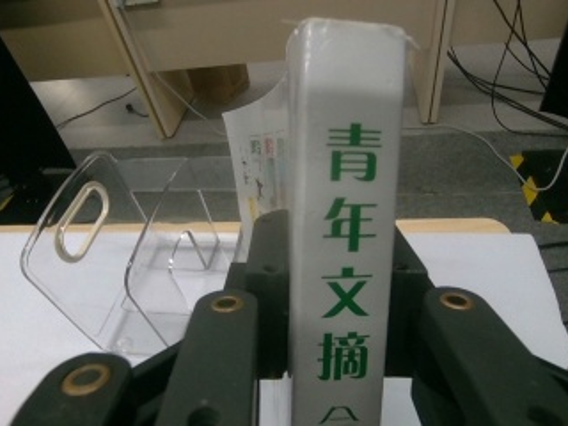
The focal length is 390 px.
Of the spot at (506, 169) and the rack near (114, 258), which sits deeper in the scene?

the spot at (506, 169)

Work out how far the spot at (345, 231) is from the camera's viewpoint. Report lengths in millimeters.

69 mm

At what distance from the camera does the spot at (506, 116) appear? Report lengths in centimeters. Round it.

160 cm

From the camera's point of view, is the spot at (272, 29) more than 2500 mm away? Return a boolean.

false

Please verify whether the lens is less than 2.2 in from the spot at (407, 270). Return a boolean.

false

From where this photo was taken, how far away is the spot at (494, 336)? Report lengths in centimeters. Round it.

6 cm

